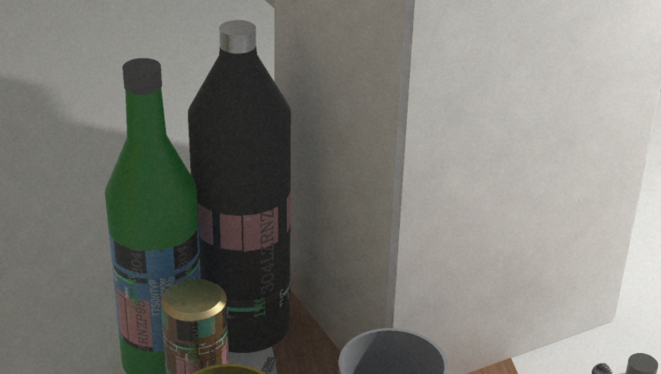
1. The point at (25, 204) further away than the bottle at (148, 220)?
A: No
B: Yes
B
2. depth of the point at (500, 244)
A: 29.1 cm
B: 15.8 cm
C: 99.7 cm
D: 53.9 cm
C
3. What's the depth to the point at (235, 352)?
A: 108.1 cm
B: 51.5 cm
C: 74.6 cm
A
